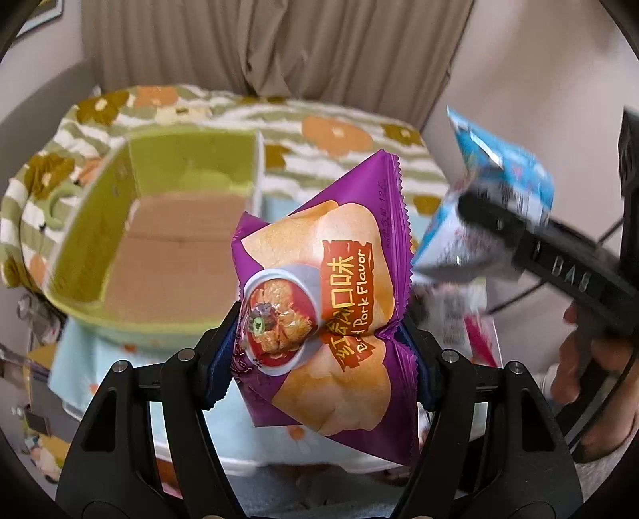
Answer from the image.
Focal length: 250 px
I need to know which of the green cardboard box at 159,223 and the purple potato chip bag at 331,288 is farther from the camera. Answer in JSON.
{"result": "green cardboard box"}

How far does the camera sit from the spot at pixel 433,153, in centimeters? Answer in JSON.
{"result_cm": 119.6}

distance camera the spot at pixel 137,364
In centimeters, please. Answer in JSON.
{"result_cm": 23.1}

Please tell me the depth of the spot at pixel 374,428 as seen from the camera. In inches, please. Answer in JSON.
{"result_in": 2.9}

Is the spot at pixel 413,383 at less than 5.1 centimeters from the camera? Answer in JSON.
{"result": false}

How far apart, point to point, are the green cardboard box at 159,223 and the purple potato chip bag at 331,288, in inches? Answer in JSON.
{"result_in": 15.3}

